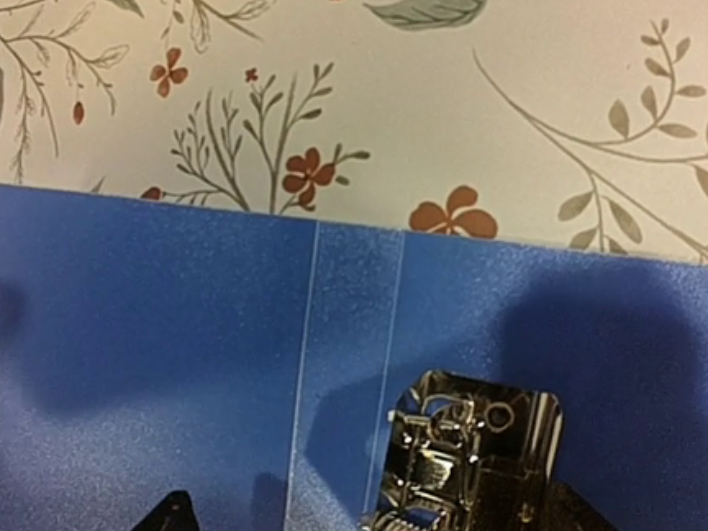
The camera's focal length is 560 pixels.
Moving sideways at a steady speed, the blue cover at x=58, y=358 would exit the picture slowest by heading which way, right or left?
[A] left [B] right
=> B
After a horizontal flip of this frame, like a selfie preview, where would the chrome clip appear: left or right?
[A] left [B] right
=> A
